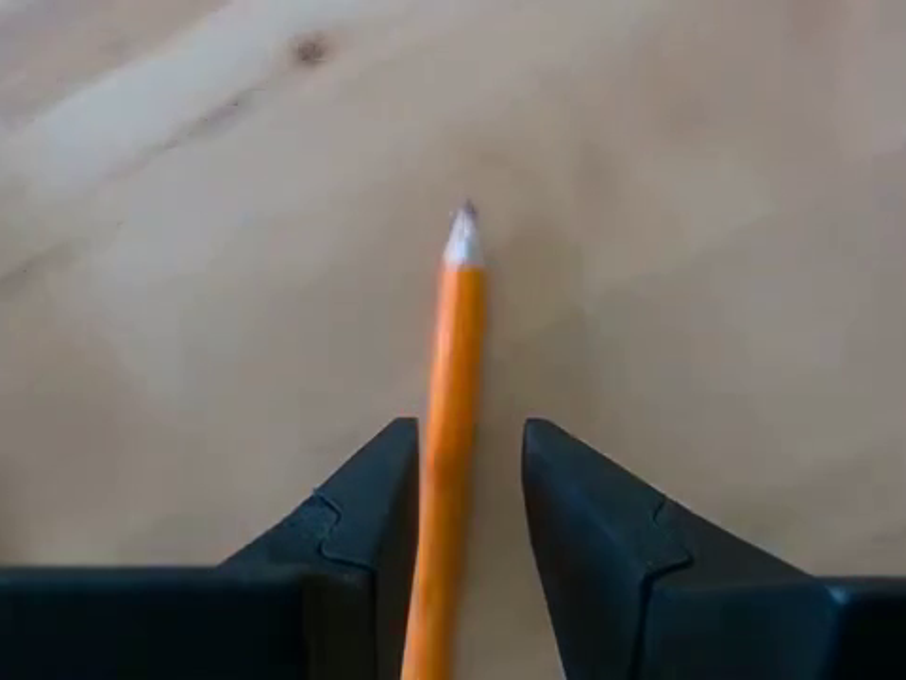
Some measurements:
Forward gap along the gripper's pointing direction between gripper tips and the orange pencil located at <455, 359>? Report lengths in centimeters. Around 0.9 centimeters forward.
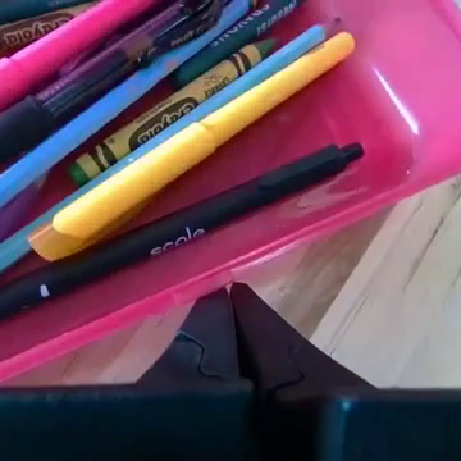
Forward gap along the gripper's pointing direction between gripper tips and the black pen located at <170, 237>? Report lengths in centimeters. Around 1.9 centimeters forward.
